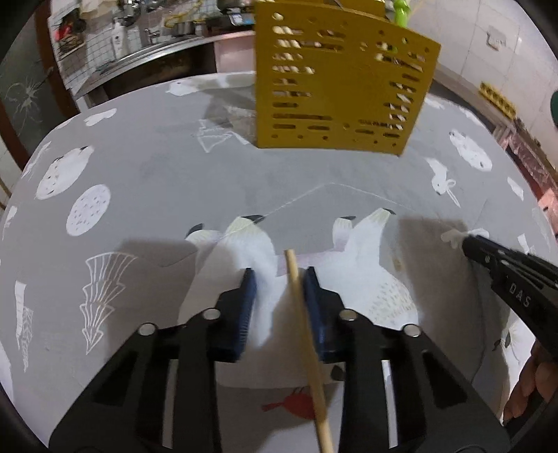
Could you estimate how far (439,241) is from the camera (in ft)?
0.458

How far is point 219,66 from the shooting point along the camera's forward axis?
0.755m

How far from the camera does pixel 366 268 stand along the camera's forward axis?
5.02 inches

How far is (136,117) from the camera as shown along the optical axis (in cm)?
22.1

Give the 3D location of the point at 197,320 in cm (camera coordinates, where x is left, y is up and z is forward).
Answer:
(3.1, -3.8, 7.2)

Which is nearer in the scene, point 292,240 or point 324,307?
point 324,307

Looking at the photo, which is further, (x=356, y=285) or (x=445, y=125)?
(x=445, y=125)

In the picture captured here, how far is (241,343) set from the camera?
0.228ft

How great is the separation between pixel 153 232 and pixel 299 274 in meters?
0.105

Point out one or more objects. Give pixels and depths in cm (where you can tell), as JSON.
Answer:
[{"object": "wooden chopstick", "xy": [307, 334]}, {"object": "yellow perforated utensil holder", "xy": [342, 91], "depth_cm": 14.2}, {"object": "grey printed tablecloth", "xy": [157, 181], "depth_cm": 16.1}]

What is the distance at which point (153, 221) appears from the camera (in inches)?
5.54

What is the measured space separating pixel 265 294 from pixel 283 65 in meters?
0.154

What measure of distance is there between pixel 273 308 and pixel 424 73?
215mm

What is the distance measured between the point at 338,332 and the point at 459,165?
0.876 ft

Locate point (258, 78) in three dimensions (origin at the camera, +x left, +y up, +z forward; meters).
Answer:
(0.015, 0.105, 0.133)

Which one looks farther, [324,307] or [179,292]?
[179,292]

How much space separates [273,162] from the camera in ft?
0.577

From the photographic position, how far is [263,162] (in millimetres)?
175
